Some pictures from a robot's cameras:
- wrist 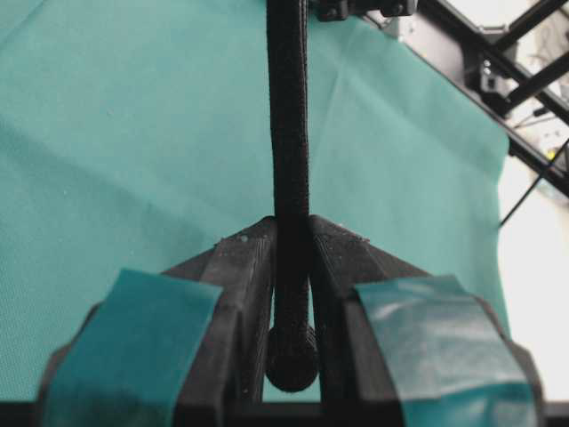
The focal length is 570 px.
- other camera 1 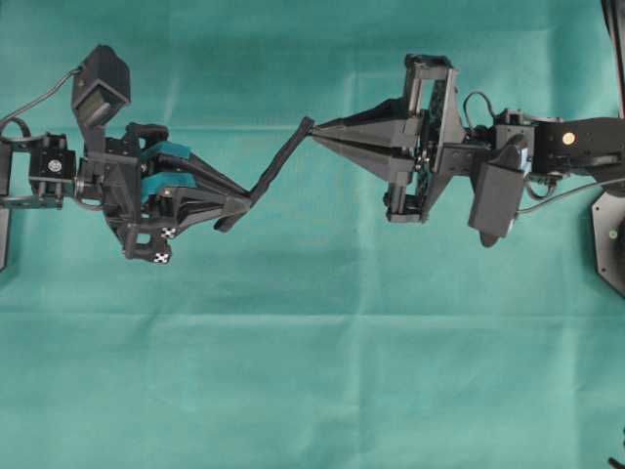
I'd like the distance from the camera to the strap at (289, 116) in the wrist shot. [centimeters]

approx. 15.1 cm

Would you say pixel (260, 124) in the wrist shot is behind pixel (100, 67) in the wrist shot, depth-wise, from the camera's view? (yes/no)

yes

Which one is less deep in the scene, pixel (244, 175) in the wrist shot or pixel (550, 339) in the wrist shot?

pixel (244, 175) in the wrist shot

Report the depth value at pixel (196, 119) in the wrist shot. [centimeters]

approx. 42.0 cm

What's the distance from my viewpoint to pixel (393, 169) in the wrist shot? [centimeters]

approx. 53.2 cm

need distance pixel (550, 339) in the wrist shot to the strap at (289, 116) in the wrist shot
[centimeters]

approx. 49.6 cm

